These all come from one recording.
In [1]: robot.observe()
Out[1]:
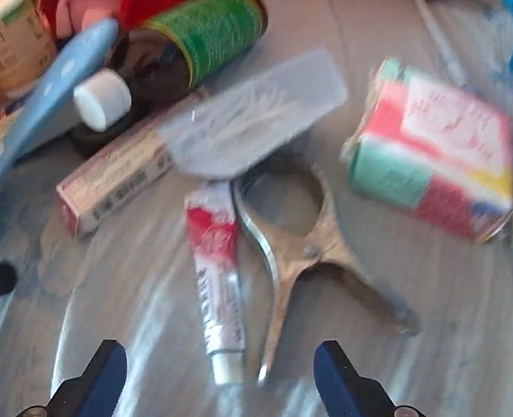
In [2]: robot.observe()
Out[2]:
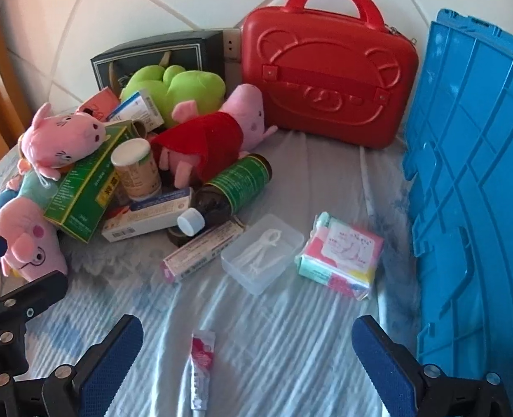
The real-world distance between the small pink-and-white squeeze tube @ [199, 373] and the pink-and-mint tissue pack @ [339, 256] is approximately 18.4 cm.
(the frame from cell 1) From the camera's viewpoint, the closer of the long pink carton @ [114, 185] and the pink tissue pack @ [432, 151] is the pink tissue pack.
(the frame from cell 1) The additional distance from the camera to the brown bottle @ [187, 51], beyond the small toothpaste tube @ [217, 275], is 2.5 cm.
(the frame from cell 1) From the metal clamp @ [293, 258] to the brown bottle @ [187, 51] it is 12.1 cm.
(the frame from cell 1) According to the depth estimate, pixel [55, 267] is 16.1 cm from the camera.
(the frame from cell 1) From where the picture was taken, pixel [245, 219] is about 15.2 cm away.
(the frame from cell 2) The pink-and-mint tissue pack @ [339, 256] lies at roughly 25.0 cm from the camera.
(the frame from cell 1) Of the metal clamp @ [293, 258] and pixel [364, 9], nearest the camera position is the metal clamp @ [293, 258].
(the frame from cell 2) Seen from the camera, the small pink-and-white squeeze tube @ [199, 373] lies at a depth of 20.3 cm.
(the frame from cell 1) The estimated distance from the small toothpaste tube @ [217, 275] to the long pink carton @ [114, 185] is 7.1 cm.
